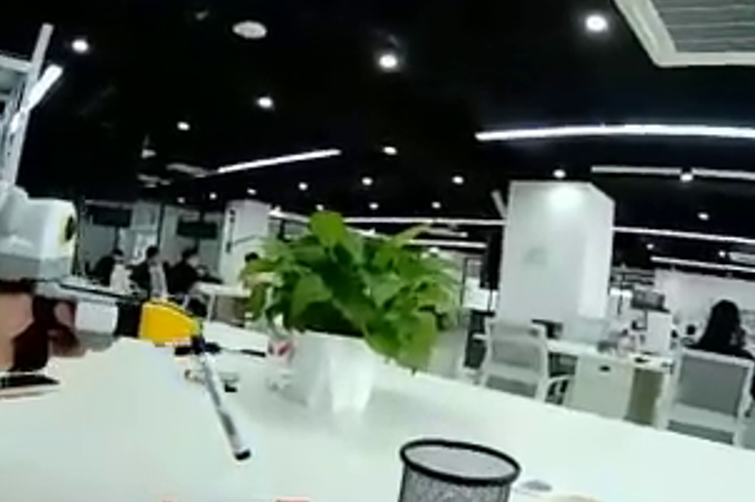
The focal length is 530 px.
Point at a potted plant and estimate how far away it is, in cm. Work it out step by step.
Location: (361, 298)
Edges: (307, 225), (387, 355)
Apparent span = sqrt((387 - 307)**2 + (355 - 225)**2) = 153 px
Real span ~ 25.3 cm
Depth = focal length * real span / apparent span = 530 * 25.3 / 153 = 87.6 cm
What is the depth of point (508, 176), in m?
5.39
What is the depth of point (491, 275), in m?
5.30
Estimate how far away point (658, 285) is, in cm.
510.3
